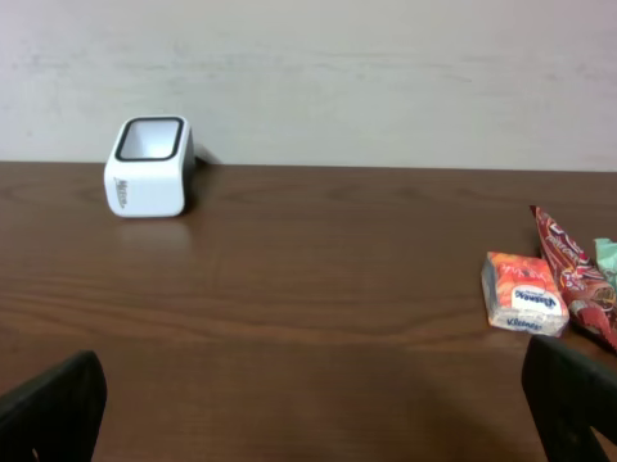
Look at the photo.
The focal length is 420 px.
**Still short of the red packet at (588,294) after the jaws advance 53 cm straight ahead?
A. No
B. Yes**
A

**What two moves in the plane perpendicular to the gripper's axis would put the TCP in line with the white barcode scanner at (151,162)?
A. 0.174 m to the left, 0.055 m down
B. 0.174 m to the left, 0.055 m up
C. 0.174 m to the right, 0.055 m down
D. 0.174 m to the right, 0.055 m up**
A

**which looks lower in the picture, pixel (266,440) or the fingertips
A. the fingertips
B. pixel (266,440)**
B

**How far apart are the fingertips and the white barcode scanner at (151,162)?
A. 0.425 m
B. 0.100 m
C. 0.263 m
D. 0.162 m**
A

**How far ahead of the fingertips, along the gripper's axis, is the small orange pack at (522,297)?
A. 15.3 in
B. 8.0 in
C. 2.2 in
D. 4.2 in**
B

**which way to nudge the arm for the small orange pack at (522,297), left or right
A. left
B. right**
B

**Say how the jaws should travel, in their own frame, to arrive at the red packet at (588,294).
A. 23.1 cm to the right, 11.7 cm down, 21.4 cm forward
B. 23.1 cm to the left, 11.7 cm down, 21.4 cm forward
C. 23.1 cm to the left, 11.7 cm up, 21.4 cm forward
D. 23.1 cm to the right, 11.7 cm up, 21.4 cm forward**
A

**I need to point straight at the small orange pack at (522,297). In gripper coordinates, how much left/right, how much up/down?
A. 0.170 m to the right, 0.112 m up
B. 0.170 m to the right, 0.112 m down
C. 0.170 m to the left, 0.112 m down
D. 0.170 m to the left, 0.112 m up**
B

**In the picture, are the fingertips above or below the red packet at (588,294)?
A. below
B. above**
A

